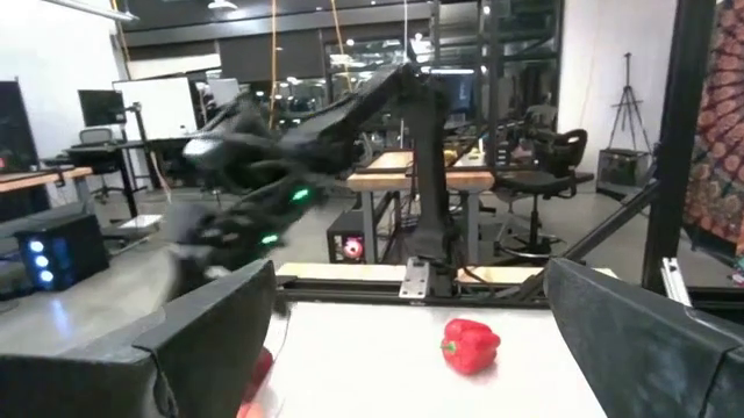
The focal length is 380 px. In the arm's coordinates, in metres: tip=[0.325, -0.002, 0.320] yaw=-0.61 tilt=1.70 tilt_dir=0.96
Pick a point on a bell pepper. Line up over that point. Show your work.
Bell pepper: at (470, 346)
Going straight down, the gripper lands: below the image
Error right in the image: about 0.107 m
Error up in the image: about 0.357 m
Image right, in the arm's axes = (cos(yaw), sin(yaw)) = (cos(-0.61), sin(-0.61)) = (0.820, -0.573)
Image up, in the arm's axes = (-sin(yaw), cos(yaw)) = (0.573, 0.820)
Move = error right * image right + error up * image up = 0.107 * (0.820, -0.573) + 0.357 * (0.573, 0.820) = (0.292, 0.231) m
Target = tip + move = (0.325, -0.002) + (0.292, 0.231) = (0.617, 0.229) m
Distance to move = sqrt(0.292^2 + 0.231^2) = 0.372 m
Lined up already (within 0.02 m)? 0.372 >= 0.02, so no
